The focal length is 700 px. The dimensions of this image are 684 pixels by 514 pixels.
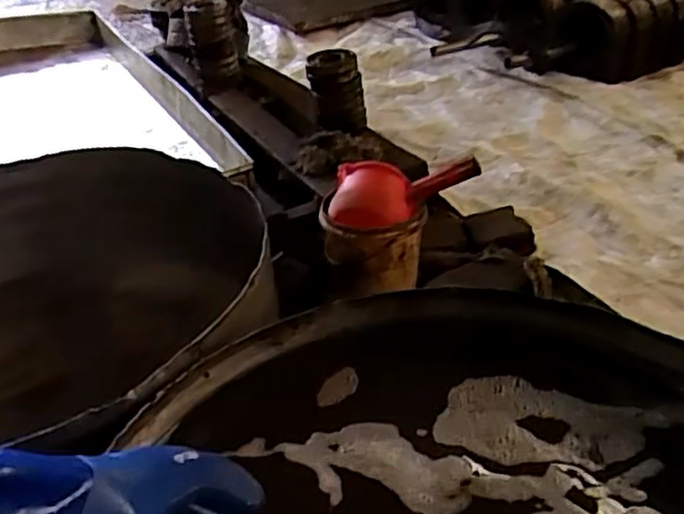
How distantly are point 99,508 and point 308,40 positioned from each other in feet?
7.634

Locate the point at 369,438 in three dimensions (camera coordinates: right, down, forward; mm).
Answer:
(23, 155, 603)

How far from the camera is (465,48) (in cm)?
209.9

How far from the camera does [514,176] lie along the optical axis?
1.579m

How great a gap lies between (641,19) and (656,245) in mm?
847

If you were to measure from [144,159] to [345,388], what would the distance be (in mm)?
552

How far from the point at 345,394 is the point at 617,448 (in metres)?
0.235

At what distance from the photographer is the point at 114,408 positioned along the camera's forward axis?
59.6 cm

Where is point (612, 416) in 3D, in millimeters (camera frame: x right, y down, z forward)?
(230, 136, 599)

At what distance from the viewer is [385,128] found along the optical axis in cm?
188.7

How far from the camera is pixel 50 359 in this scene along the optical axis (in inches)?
38.14

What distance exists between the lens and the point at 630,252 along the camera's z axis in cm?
134.3

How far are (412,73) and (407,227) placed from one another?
1.230 metres

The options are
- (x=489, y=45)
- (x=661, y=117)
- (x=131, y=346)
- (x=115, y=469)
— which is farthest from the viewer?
(x=489, y=45)

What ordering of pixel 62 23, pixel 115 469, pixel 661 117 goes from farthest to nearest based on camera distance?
pixel 62 23 > pixel 661 117 > pixel 115 469

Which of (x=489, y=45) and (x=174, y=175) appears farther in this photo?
(x=489, y=45)

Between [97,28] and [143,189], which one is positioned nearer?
[143,189]

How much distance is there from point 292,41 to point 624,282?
1.608 meters

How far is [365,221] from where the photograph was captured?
1.138m

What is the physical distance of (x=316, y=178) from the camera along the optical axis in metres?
1.468

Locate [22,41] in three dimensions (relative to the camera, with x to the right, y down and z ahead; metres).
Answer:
(-1.050, -0.709, 2.318)

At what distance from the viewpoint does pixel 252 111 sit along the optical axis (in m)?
1.803
